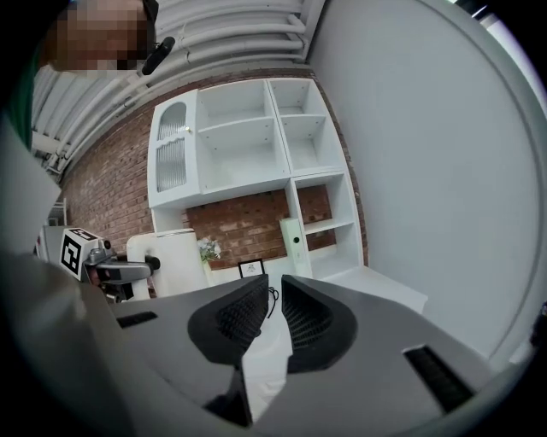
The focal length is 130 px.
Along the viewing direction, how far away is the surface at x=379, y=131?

Measured from the camera, the surface at x=379, y=131 is 0.574 m away.

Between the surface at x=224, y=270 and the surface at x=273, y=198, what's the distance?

Straight-line distance, the surface at x=224, y=270 to the surface at x=273, y=198: 0.581 m.

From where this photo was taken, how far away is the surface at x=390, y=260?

The image puts the surface at x=390, y=260 at a depth of 0.691 m.

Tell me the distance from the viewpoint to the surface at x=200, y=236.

The surface at x=200, y=236 appears at a camera distance of 0.835 m.

